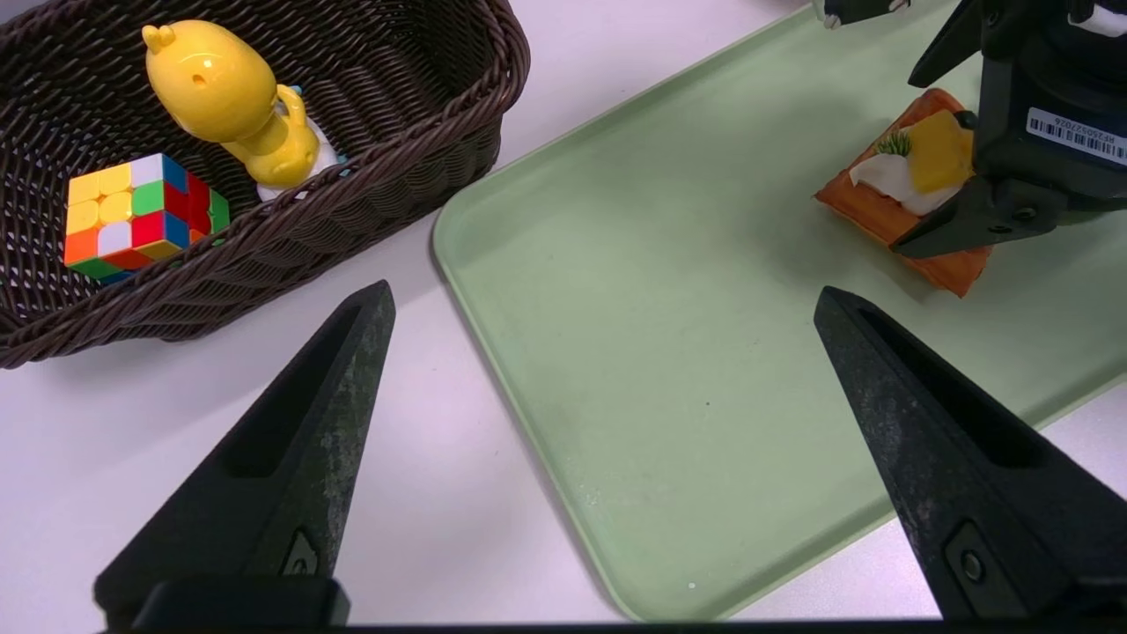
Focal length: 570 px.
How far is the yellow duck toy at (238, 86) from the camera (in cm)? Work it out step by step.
True span ≈ 4.9 cm
Edges: (197, 137), (262, 58)
Span in pixels = √((262 − 197)² + (137 − 58)²) = 102 px
Depth = focal length × true span / span in pixels = 570 × 4.9 / 102 = 27.4 cm
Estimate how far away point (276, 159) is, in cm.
30.6
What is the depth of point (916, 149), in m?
0.272
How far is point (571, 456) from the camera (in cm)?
29.7
